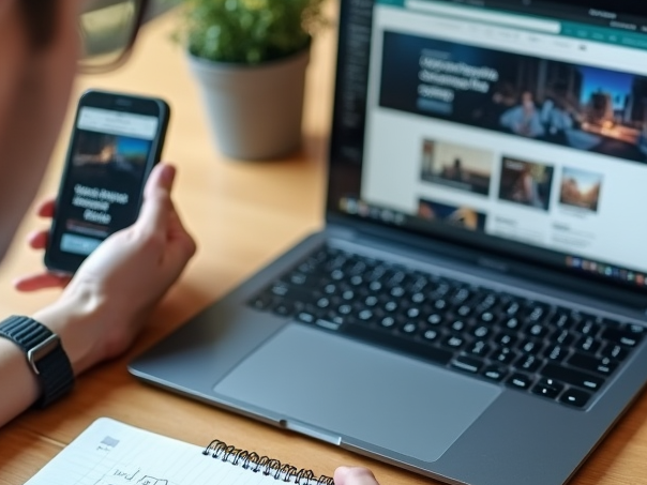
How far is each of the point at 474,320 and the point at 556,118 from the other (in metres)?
0.21

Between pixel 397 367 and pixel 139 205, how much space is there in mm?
324

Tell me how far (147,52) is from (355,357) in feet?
2.82

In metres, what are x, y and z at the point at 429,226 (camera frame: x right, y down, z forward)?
(0.11, -0.02, 1.26)

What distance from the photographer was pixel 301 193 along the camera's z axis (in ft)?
4.70

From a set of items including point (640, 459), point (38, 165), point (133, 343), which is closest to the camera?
point (38, 165)

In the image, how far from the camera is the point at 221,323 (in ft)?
3.81

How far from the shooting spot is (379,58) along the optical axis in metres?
1.25

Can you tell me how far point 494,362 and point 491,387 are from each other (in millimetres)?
38

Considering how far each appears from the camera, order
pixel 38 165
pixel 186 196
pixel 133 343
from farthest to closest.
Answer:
pixel 186 196, pixel 133 343, pixel 38 165

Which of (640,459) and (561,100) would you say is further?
(561,100)

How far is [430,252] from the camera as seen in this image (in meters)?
1.25

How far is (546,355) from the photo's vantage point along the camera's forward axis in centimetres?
108

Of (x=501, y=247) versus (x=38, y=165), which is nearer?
(x=38, y=165)

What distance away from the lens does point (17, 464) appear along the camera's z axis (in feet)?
3.27

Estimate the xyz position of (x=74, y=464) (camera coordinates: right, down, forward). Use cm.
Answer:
(-20, 18, 98)

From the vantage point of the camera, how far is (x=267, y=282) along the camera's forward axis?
1226 mm

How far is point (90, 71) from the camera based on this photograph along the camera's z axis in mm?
778

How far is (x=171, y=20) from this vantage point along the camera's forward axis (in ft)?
6.26

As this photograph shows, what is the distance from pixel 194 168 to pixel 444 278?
415 mm

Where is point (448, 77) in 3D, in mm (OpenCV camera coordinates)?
(124, -164, 1218)

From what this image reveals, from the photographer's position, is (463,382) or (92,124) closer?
(463,382)

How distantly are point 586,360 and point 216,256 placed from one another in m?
0.43
